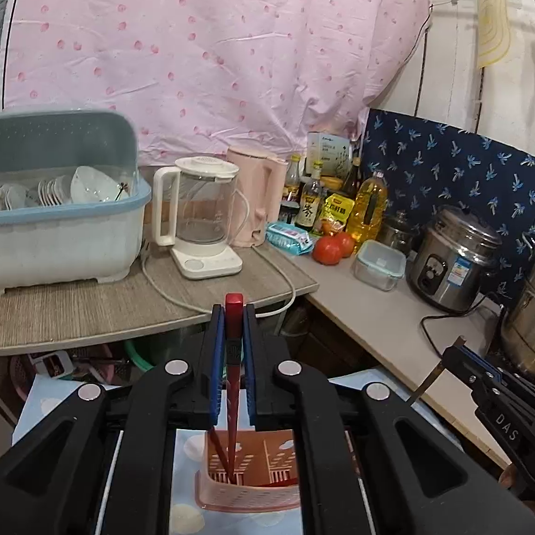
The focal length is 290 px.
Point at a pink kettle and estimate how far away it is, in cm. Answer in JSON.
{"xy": [261, 174], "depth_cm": 66.3}
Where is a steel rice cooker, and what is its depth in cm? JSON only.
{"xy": [458, 253], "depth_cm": 56.5}
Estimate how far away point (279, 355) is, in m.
0.088
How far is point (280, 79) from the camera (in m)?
0.786
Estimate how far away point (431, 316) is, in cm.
60.4
